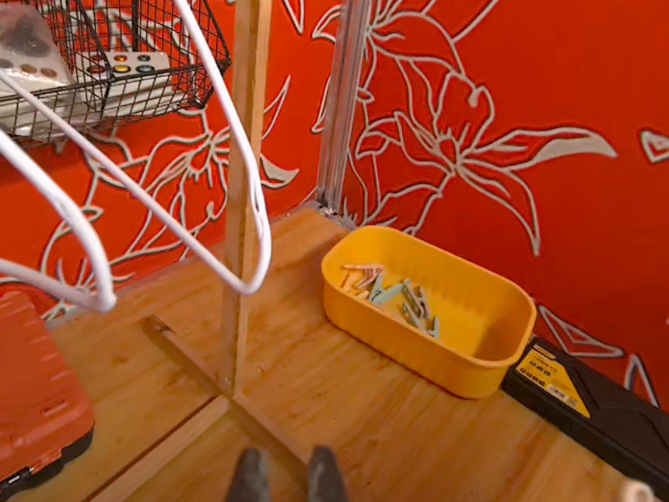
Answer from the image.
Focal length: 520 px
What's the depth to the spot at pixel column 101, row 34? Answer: Maybe 49.5 centimeters.
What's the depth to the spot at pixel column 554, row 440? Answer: Maybe 60.0 centimeters.
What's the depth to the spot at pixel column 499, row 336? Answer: Maybe 68.8 centimeters.
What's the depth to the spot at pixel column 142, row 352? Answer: Maybe 59.1 centimeters.
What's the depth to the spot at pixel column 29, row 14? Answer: Maybe 36.6 centimeters.
